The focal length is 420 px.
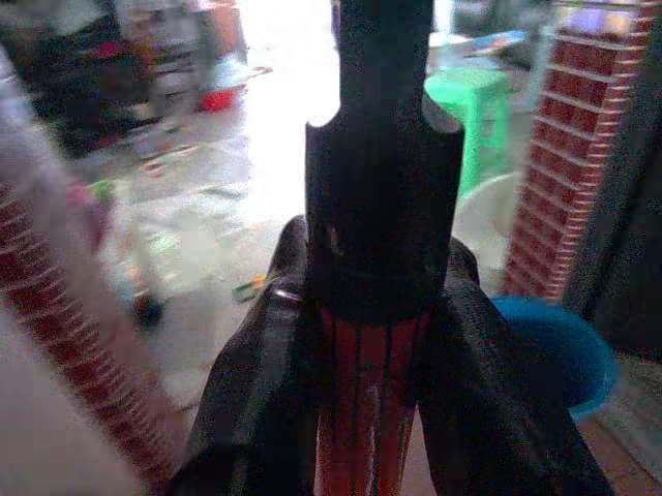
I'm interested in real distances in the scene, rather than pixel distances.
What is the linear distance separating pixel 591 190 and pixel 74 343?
86.0 cm

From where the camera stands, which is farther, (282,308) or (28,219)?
(28,219)

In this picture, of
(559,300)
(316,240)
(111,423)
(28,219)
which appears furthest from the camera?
(559,300)

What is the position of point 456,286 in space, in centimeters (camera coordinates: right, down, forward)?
(2.0, 0.7, 7.1)

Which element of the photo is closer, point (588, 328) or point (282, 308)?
point (282, 308)

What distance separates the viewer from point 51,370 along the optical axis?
0.572 metres

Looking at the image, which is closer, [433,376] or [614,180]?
[433,376]

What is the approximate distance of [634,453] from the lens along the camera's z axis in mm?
836

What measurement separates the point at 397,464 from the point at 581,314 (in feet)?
3.489

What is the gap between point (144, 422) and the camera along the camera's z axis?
709mm

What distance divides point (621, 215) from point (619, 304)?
231 mm

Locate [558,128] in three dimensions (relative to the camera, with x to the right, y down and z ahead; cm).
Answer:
(41.6, -22.1, 78.6)

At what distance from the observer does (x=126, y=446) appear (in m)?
0.721

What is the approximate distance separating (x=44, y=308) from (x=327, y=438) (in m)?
0.564

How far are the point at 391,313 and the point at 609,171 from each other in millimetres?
830

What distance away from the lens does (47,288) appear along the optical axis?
51.4cm

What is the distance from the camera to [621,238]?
33.41 inches

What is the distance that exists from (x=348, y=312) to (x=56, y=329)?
0.606 m

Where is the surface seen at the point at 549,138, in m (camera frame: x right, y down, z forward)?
(0.415, -0.209, 0.813)

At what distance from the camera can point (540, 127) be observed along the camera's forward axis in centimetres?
83.0

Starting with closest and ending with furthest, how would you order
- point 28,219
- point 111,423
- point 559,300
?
1. point 28,219
2. point 111,423
3. point 559,300

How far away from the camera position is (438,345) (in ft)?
0.227

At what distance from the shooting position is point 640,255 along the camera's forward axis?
2.780 ft
